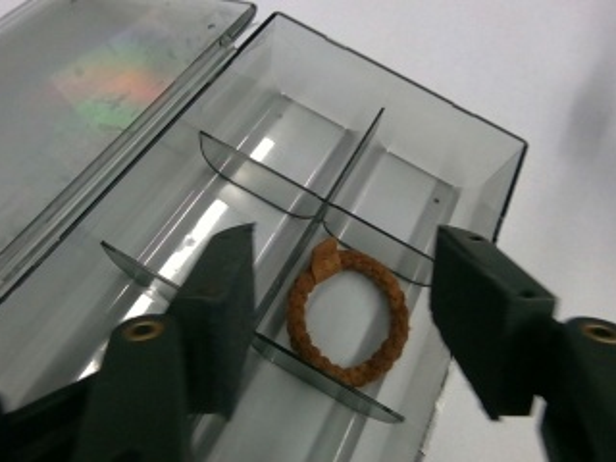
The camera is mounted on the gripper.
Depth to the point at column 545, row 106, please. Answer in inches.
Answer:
9.8 inches.
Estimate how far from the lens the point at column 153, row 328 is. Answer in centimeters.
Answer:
Approximately 6.6 centimeters.
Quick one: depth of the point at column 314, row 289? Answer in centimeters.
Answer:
It's about 17.3 centimeters away.
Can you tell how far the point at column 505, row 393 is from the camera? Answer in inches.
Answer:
The point at column 505, row 393 sits about 2.9 inches away.
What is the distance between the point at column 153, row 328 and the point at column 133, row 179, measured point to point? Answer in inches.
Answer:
About 3.6 inches.
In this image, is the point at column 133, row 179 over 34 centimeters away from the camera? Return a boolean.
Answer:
false
